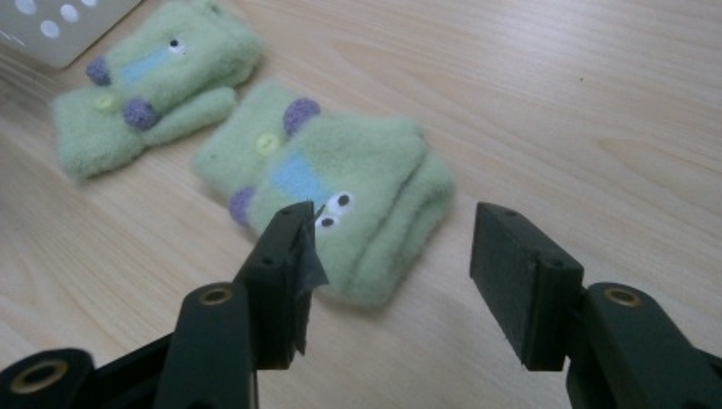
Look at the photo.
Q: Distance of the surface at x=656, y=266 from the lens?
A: Somewhere near 13.4 cm.
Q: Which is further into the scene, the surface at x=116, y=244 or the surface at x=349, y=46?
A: The surface at x=349, y=46 is further.
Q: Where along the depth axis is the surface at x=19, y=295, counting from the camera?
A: I'd estimate 16.9 cm.
